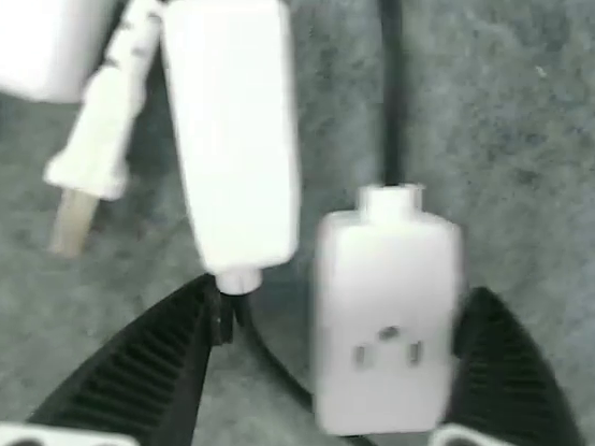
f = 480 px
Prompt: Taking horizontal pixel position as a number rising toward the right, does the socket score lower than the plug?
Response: no

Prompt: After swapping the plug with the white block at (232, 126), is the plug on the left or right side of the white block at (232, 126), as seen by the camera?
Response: right

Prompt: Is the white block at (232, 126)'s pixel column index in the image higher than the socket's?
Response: no

